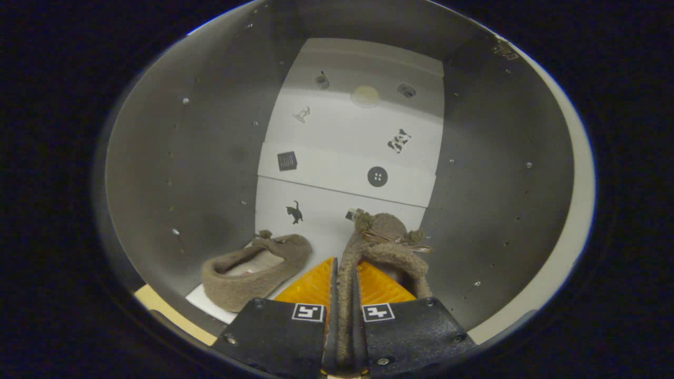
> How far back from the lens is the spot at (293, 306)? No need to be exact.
6 cm.
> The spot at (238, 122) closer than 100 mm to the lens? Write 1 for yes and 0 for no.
0
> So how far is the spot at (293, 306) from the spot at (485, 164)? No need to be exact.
26 cm.
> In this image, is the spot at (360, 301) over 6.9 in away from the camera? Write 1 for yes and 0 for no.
0
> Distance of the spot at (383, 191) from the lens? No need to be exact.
31 cm.
